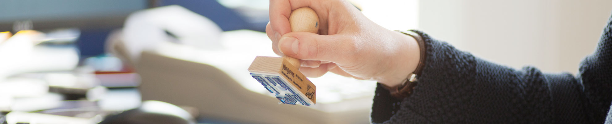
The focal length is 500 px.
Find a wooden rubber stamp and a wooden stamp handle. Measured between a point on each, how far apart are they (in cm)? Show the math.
Wooden rubber stamp: at (288, 66), depth ≈ 42.2 cm
Wooden stamp handle: at (302, 25), depth ≈ 46.1 cm
Gap across the image ≈ 3.9 cm
Depth gap = 46.1 - 42.2 = 3.9 cm
Total distance = sqrt(gap across the image^2 + depth gap^2) = sqrt(3.9^2 + 3.9^2) = 5.5 cm
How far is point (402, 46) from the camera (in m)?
0.52
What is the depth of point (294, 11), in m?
0.47
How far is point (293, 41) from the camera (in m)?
0.44
